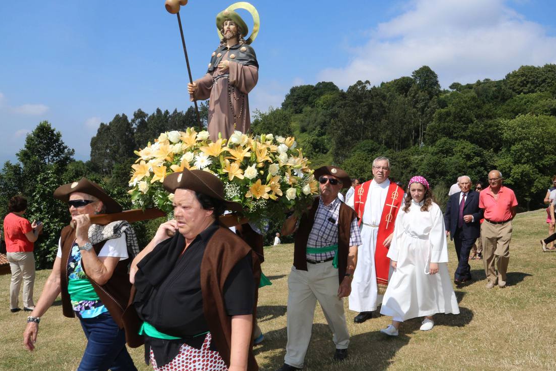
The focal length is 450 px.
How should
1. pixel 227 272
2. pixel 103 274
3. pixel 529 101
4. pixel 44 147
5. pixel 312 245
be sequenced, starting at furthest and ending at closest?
1. pixel 529 101
2. pixel 44 147
3. pixel 312 245
4. pixel 103 274
5. pixel 227 272

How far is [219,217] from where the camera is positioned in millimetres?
3259

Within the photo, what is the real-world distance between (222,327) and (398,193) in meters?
5.24

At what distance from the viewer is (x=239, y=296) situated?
248 cm

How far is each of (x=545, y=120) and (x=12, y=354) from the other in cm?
6343

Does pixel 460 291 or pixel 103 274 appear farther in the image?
pixel 460 291

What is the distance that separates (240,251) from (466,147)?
58.4 metres

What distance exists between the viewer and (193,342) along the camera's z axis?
258cm

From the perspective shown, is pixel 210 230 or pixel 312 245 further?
pixel 312 245

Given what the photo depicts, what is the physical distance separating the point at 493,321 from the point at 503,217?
7.91 ft

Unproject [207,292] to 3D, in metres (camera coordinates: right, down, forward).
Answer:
(-0.38, 0.58, 2.44)

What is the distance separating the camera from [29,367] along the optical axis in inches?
240

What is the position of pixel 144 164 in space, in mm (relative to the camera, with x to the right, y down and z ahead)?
(-1091, -167, 3741)

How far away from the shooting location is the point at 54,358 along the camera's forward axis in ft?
21.0

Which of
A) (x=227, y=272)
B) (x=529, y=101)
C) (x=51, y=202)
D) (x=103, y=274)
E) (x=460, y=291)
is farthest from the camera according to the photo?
(x=529, y=101)

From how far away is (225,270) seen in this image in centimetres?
246

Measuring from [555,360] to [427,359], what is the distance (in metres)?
1.45

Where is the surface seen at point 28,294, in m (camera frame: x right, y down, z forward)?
(-4.91, 2.15, 8.99)

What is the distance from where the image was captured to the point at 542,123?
55.8 m

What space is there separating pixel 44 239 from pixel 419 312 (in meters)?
27.3

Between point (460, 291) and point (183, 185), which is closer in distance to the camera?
point (183, 185)

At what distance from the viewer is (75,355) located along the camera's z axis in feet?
21.3

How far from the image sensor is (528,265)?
1024 centimetres
